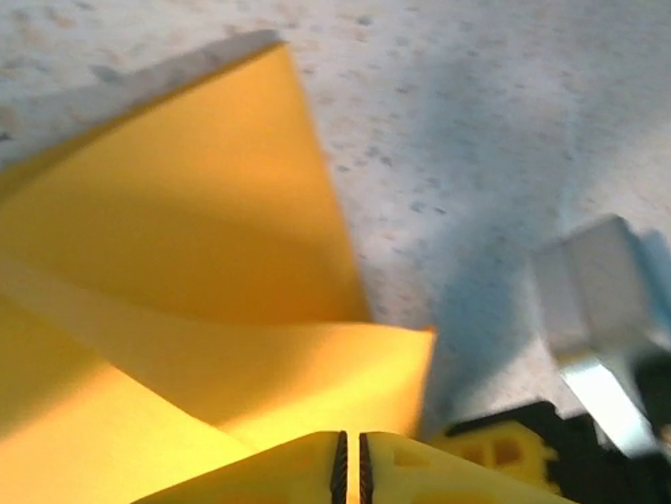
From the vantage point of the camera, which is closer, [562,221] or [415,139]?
[415,139]

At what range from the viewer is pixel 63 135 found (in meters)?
0.089

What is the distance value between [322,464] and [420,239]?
0.320 feet

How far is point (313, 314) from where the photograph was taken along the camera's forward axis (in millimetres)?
135

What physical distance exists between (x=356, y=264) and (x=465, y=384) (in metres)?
0.088

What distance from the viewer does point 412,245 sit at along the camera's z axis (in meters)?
0.159

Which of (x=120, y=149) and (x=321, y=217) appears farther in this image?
(x=321, y=217)

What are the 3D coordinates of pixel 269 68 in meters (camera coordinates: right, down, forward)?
(-0.014, -0.039, 0.111)

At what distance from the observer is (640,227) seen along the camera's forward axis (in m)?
0.301

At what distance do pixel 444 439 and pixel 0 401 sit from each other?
0.135 meters

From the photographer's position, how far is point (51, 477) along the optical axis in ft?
0.322

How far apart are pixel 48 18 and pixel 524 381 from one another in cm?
22.8

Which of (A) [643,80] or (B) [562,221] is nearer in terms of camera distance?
(B) [562,221]

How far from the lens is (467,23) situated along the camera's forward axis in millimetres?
153

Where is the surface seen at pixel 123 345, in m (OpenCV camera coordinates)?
(-0.041, 0.018, 0.101)

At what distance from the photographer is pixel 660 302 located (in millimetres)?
98

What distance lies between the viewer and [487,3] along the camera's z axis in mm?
158

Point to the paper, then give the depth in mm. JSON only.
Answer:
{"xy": [161, 254], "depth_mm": 103}
